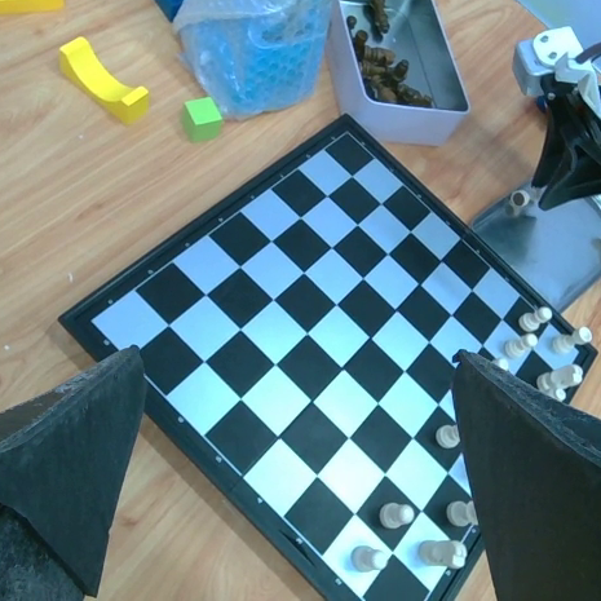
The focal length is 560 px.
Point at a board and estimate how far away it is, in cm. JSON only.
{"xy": [299, 313], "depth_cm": 42.0}
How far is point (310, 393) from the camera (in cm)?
39.6
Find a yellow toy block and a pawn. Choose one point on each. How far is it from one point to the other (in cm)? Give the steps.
Yellow toy block: pixel (123, 100), depth ≈ 44.8 cm
Pawn: pixel (371, 558), depth ≈ 34.6 cm
Gap across the image ≈ 37.2 cm
Depth gap = 44.8 - 34.6 = 10.2 cm
Total distance = √(gap across the image² + depth gap²) = √(37.2² + 10.2²) = 38.6 cm
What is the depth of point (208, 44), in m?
0.477
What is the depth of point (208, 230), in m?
0.426
